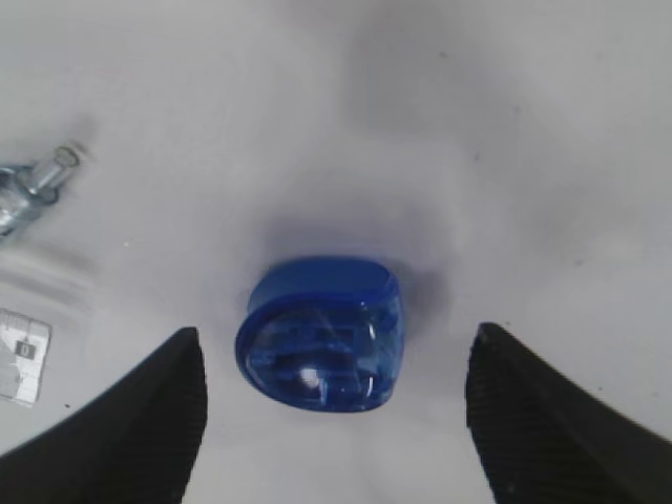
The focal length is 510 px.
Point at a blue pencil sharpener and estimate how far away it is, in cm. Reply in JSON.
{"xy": [320, 338], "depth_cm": 12.2}
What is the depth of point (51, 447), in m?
0.072
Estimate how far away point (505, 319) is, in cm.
13.7
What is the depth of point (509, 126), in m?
0.114
